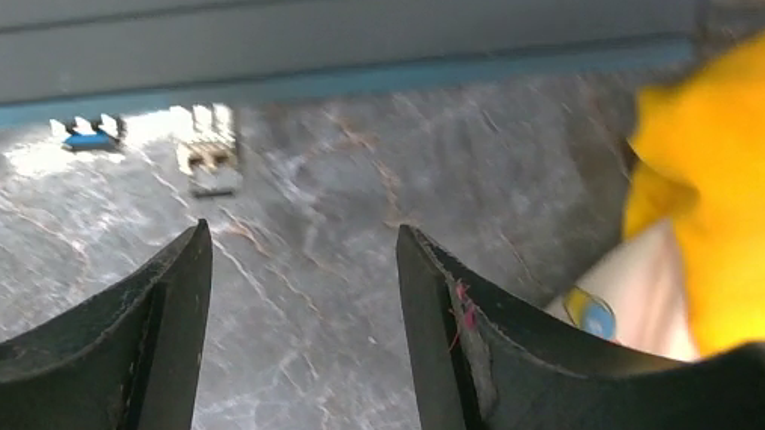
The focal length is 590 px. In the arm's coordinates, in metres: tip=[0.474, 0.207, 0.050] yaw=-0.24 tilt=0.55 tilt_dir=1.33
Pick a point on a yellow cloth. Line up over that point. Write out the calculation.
Yellow cloth: pixel (721, 162)
Spot straight below the gripper: (304, 193)
Gap right in the image ≈ 0.095 m
Gap up in the image ≈ 0.025 m
Image right, in the arm's axes = (cos(yaw), sin(yaw)) = (cos(-0.24), sin(-0.24)) = (0.971, -0.238)
Image up, in the arm's axes = (-sin(yaw), cos(yaw)) = (0.238, 0.971)
Move = gap right × image right + gap up × image up = 0.095 × (0.971, -0.238) + 0.025 × (0.238, 0.971) = (0.098, 0.002) m
Target = tip + move = (0.474, 0.207) + (0.098, 0.002) = (0.572, 0.209) m
Distance to move = √(0.098² + 0.002²) = 0.098 m
Lined up already (within 0.02 m)? 0.098 ≥ 0.02, so no
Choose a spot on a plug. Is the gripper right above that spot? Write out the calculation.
Plug: pixel (208, 162)
Spot straight below the gripper: (304, 193)
Gap right in the image ≈ -0.023 m
Gap up in the image ≈ 0.021 m
Image right, in the arm's axes = (cos(yaw), sin(yaw)) = (cos(-0.24), sin(-0.24)) = (0.971, -0.238)
Image up, in the arm's axes = (-sin(yaw), cos(yaw)) = (0.238, 0.971)
Move = gap right × image right + gap up × image up = -0.023 × (0.971, -0.238) + 0.021 × (0.238, 0.971) = (-0.017, 0.026) m
Target = tip + move = (0.474, 0.207) + (-0.017, 0.026) = (0.457, 0.233) m
Distance to move = √((-0.017)² + 0.026²) = 0.031 m
Lined up (within 0.02 m)? 0.031 ≥ 0.02, so no
